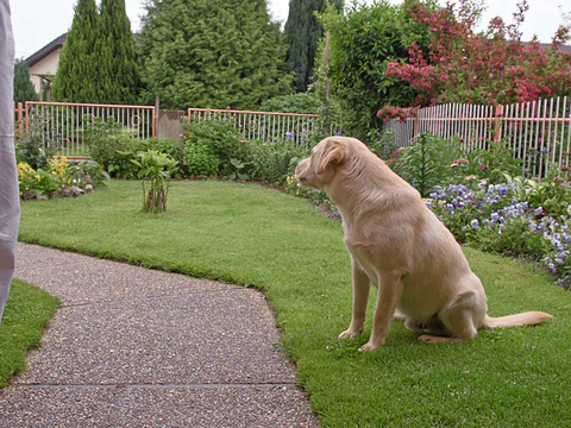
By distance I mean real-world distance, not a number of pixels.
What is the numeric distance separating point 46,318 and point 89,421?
1609 mm

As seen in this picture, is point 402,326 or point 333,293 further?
point 333,293

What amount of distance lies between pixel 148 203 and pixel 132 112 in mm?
10187

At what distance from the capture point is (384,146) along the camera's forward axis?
43.3 feet

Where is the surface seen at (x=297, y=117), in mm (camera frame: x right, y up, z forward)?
(381, 2926, 17920)

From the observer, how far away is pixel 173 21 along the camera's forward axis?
27.9 meters

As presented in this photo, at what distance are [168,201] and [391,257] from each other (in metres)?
7.60

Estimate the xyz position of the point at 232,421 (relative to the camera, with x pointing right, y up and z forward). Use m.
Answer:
(-0.24, -0.96, 2.75)

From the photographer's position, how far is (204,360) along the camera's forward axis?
351 centimetres

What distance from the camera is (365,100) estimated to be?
46.2 feet

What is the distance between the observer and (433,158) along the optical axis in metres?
8.64

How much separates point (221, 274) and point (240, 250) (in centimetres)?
104

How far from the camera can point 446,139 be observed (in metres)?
9.77

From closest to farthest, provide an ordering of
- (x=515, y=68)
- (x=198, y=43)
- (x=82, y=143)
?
(x=515, y=68) → (x=82, y=143) → (x=198, y=43)

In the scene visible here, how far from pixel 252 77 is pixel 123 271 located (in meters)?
23.2

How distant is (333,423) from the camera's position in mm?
2634

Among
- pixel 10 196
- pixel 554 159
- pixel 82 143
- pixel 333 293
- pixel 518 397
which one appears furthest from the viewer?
pixel 82 143

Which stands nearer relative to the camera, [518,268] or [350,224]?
[350,224]

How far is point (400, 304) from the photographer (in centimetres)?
362

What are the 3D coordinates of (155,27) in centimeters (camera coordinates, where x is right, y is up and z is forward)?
(-610, 873, 2811)

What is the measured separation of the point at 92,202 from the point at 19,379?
24.4 ft

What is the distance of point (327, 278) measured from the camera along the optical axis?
5.30m

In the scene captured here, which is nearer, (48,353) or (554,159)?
(48,353)
